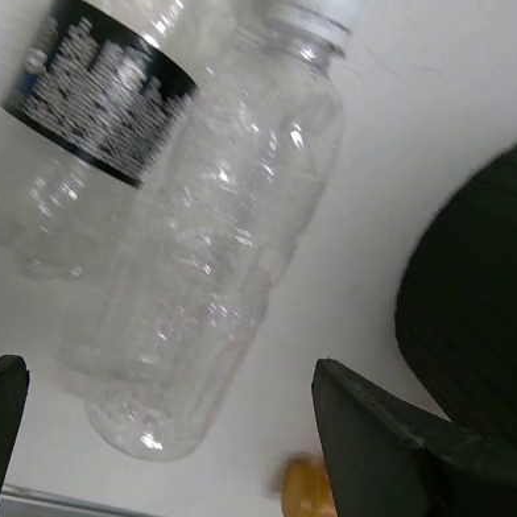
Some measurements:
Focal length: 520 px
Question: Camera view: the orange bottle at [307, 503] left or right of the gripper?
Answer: right

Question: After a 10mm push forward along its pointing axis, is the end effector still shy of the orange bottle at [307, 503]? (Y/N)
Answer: Y

